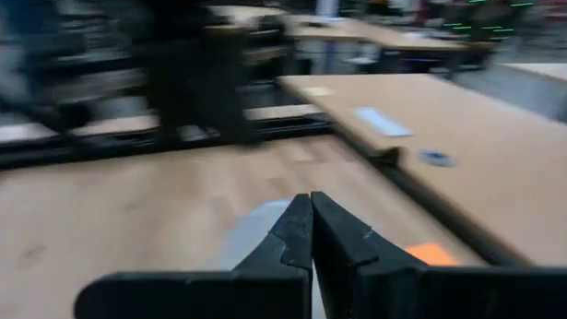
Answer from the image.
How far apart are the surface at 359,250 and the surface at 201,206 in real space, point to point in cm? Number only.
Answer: 41.3
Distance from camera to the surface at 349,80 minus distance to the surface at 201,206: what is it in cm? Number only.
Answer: 73.1
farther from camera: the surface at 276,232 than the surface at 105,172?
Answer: No
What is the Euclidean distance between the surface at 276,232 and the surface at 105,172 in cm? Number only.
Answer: 51.5
